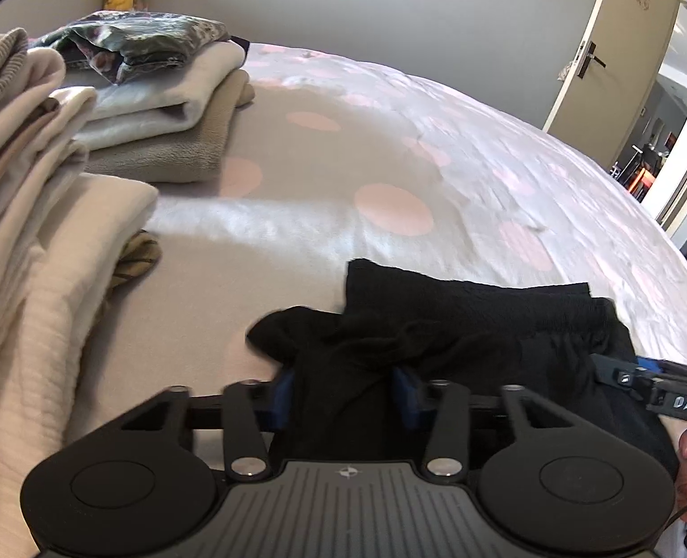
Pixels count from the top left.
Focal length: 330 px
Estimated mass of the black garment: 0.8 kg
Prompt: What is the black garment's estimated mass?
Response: The black garment's estimated mass is 0.8 kg.

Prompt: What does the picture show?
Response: A gripper's view of a black garment on a spotted, bed-like surface beside piles of folded cloth.

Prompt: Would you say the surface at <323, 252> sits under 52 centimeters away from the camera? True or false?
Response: true

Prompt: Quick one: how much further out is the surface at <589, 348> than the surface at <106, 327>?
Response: 2.2 centimeters

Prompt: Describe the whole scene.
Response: A robot gripper is over a pale surface with pink spots, with a bunched black garment in front of it. Stacks of folded fabric in white, beige and grey sit on the left, and part of another gripper reaches in from the right. A grey wall and an open door are in the background.

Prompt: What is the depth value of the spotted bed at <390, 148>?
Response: 37.8 centimeters

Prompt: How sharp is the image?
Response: Somewhat soft, with smoothed detail.

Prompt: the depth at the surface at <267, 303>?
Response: 18.4 centimeters

